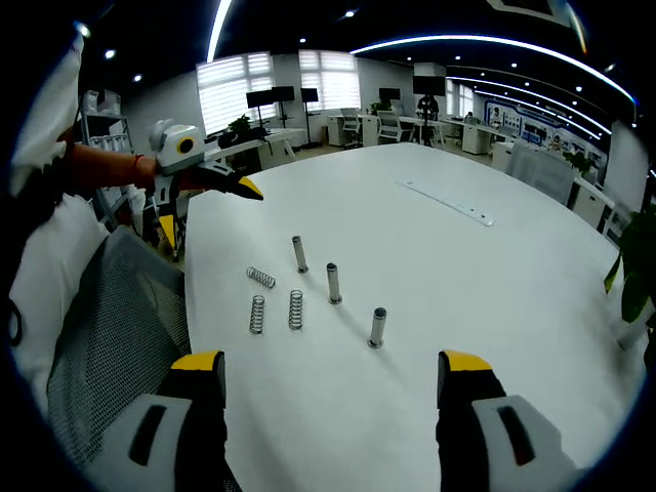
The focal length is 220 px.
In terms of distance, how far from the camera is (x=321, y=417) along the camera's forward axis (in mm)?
162

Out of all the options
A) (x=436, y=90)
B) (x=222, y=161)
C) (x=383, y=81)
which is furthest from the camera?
(x=383, y=81)

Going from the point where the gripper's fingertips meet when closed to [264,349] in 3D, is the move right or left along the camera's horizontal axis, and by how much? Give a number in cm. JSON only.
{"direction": "left", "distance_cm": 8.2}

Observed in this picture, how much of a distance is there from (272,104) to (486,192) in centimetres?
445.8

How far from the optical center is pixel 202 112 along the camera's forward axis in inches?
119.02

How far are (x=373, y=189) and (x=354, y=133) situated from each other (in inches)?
169.68

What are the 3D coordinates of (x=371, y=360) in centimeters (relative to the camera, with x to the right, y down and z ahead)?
(4.2, 11.3, 20.8)

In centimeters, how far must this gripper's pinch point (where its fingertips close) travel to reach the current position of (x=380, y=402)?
10.2

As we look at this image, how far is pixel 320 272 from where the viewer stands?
1.059ft

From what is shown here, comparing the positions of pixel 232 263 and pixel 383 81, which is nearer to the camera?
pixel 232 263

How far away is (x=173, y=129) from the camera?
21.2 cm

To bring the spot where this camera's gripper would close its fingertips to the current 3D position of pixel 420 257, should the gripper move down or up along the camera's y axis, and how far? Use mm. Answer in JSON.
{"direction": "up", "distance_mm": 56}

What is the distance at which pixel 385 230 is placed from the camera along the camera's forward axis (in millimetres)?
397

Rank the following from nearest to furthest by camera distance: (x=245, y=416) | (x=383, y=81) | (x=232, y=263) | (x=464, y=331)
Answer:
(x=245, y=416), (x=464, y=331), (x=232, y=263), (x=383, y=81)

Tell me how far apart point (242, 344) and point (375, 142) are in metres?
4.011

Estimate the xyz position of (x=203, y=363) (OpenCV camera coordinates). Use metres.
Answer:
(-0.063, 0.054, 0.083)

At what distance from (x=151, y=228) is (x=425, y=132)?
4075 mm

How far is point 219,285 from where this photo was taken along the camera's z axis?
0.312 m

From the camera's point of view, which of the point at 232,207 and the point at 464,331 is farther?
the point at 232,207

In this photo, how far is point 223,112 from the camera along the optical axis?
326.3 centimetres

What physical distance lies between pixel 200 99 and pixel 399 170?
14.723 ft

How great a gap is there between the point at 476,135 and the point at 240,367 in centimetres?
582.0

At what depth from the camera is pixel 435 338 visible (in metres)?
0.217

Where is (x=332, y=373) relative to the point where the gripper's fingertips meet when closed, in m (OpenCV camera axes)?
(-0.003, 0.062, 0.074)

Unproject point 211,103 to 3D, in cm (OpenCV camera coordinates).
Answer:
(-238.2, -299.9, 301.8)

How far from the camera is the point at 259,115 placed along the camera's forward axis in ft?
11.522

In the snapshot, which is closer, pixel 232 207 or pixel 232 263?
pixel 232 263
